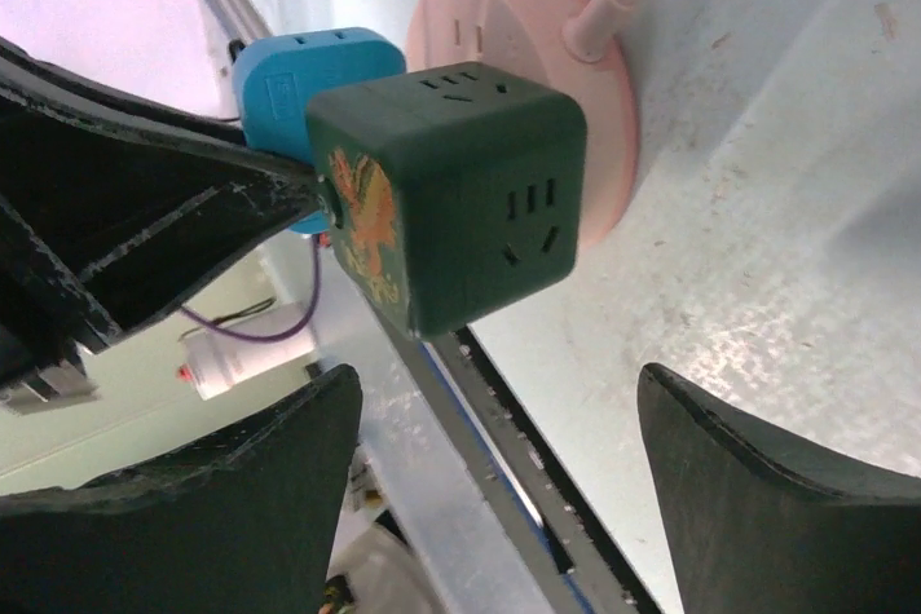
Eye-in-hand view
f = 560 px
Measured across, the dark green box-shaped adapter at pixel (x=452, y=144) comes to 7 centimeters.
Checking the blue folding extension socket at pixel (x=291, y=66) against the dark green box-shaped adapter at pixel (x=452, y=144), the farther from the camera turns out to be the blue folding extension socket.
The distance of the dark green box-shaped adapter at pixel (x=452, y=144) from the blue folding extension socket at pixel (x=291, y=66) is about 8 centimeters.
